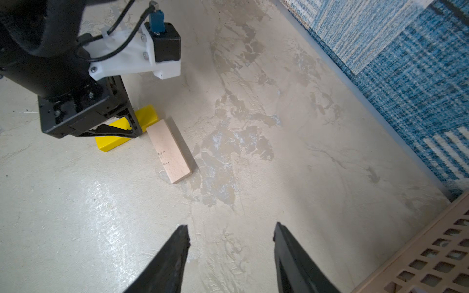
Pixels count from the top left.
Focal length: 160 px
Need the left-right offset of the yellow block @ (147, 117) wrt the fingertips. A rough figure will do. Maybe 13 centimetres to the left.
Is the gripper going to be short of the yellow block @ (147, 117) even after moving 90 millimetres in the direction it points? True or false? true
